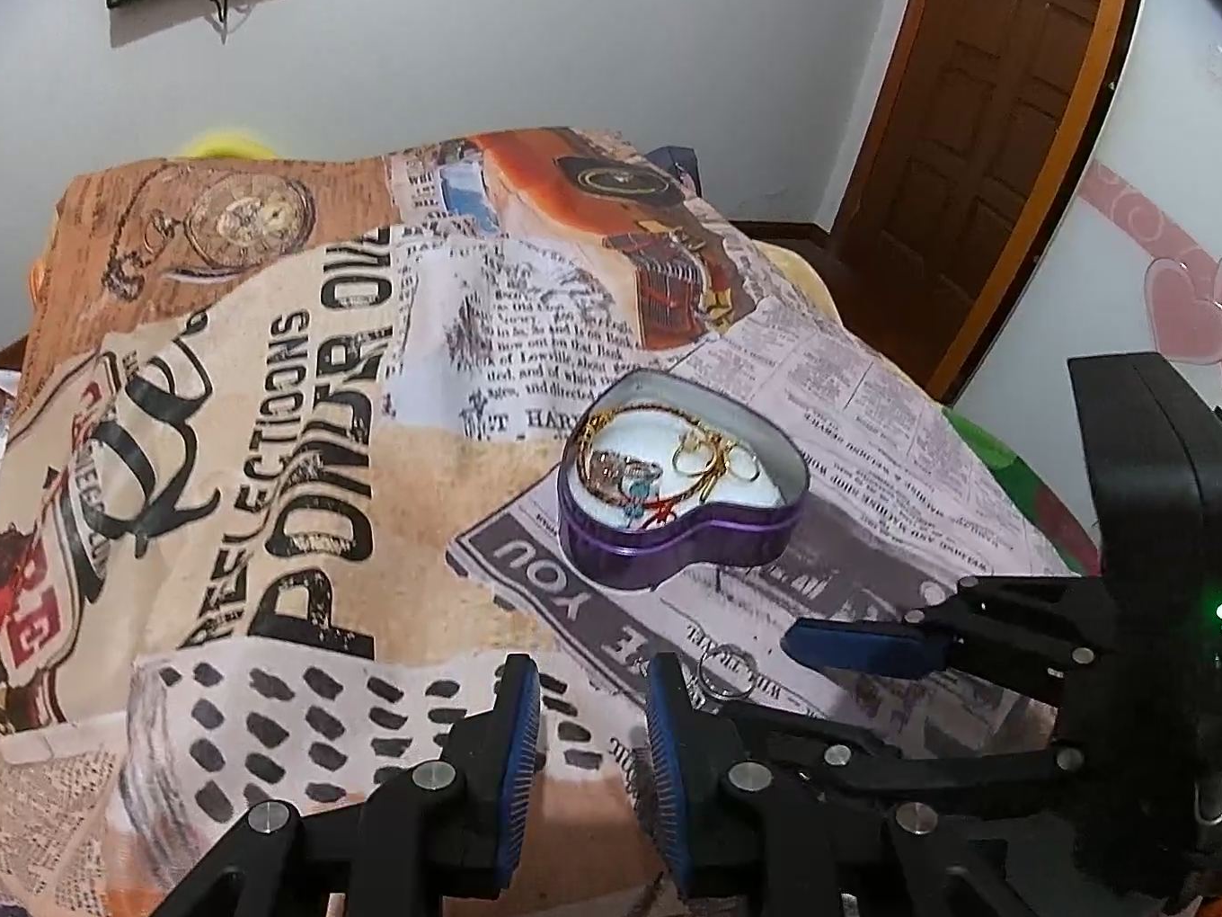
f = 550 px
I'd like to know which is nearer the camera: the wooden door or the purple heart-shaped tin.

I'd say the purple heart-shaped tin.

Set the gripper width for the purple heart-shaped tin: how wide is it?

It measures about 9.7 centimeters.

Estimate the real-world distance between the wooden door @ [980, 134] and the purple heart-shaped tin @ [667, 550].

Approximately 198.7 centimeters.

What's the depth to the blanket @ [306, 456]?

Close to 18.9 centimeters.

